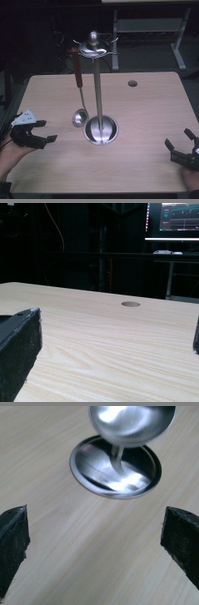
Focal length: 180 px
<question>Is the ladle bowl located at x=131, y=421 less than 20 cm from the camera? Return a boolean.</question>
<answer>False</answer>
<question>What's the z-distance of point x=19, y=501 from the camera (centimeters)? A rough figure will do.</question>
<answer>About 24 cm</answer>
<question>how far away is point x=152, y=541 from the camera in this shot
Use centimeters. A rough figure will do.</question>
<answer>About 23 cm</answer>
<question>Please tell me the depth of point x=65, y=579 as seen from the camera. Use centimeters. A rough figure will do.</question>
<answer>About 19 cm</answer>
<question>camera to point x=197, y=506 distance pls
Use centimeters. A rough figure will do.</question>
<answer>About 27 cm</answer>
